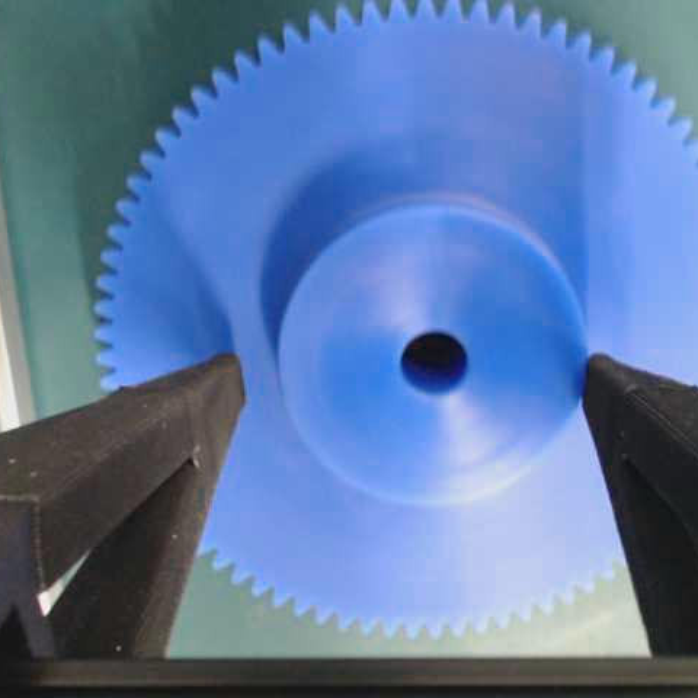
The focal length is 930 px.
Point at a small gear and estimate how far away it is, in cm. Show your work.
Position in the image: (420, 336)
Opposite edges: (233, 563), (600, 50)
Span in the image = √((600 − 233)² + (563 − 50)²) = 631 px
True span ≈ 12.3 cm
Depth = focal length × true span / span in the image = 930 × 12.3 / 631 = 18.1 cm
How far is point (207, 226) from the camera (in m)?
0.17
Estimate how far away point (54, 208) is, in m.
0.18
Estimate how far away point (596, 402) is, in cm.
15.5
